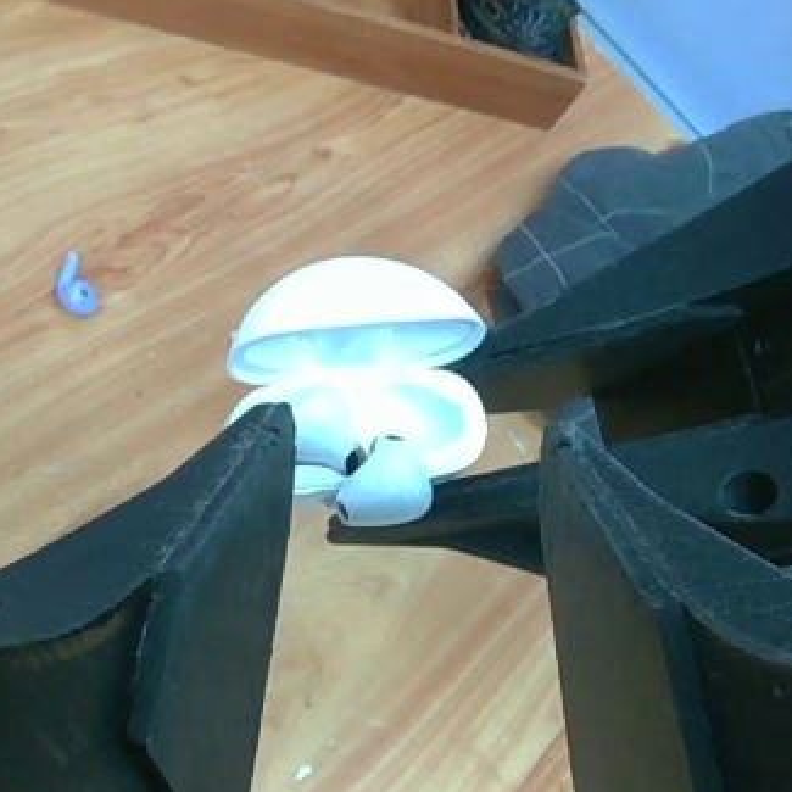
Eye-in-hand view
gripper lateral delta to the white stemmed earbud at <386, 491> ... 0.005 m to the left
axial distance tip to the charging case at <359, 327> ... 0.022 m
the charging case at <359, 327> lateral position vs fingertips ... 0.009 m to the left
the white stemmed earbud at <386, 491> camera range ... 0.172 m
